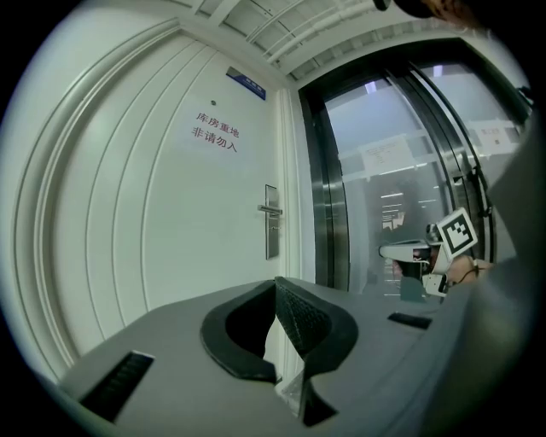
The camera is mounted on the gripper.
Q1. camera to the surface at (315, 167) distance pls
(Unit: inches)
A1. 34.5 in

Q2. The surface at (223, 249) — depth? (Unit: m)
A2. 0.404 m

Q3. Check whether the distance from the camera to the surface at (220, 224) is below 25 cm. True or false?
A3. false

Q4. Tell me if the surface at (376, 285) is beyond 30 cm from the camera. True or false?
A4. true

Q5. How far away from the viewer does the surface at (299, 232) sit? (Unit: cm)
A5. 63.8 cm

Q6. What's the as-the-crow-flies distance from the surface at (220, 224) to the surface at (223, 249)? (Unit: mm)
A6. 86 mm

